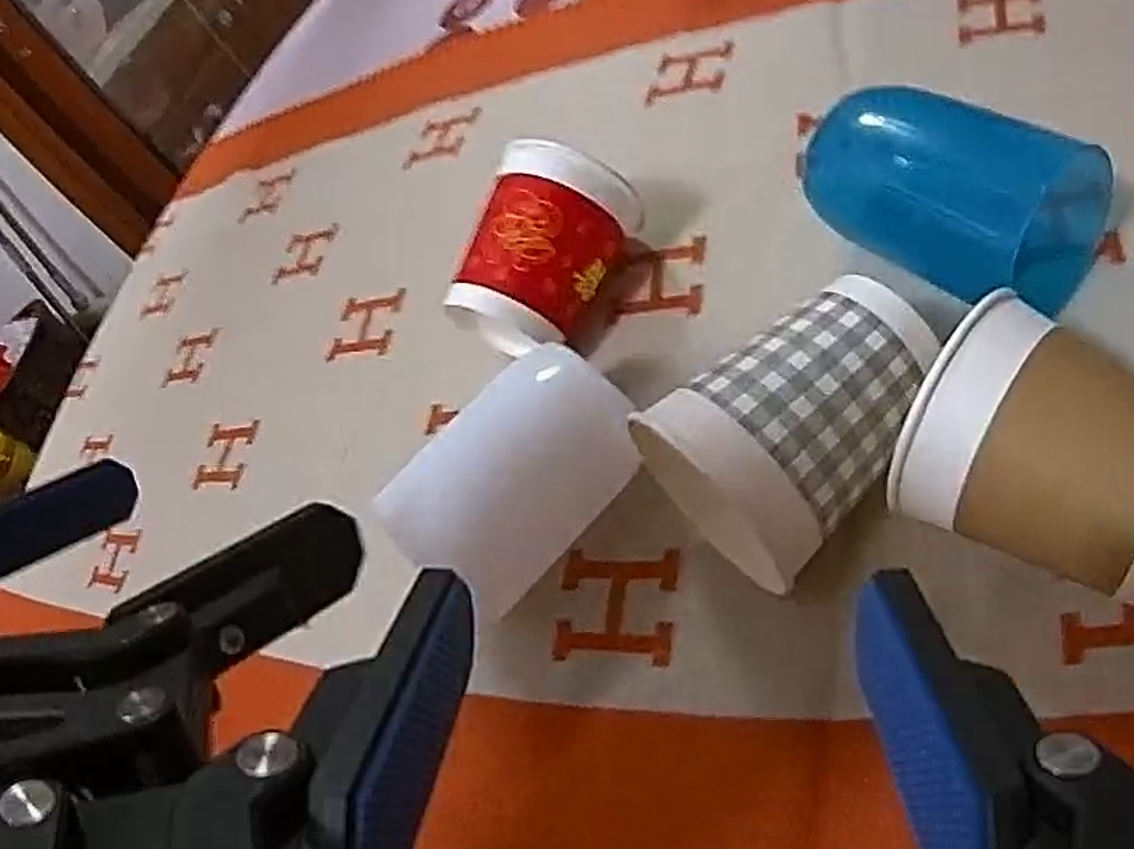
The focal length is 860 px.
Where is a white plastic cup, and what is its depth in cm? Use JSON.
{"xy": [512, 484], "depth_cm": 28.1}
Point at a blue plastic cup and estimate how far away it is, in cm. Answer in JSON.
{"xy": [958, 196], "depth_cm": 26.5}
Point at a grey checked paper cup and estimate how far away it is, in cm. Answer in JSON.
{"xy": [778, 426], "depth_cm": 23.4}
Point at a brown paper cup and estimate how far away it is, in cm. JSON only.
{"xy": [1059, 470], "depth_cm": 20.0}
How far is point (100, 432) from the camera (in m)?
0.516
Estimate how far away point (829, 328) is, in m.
0.251
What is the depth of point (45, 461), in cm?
53.8
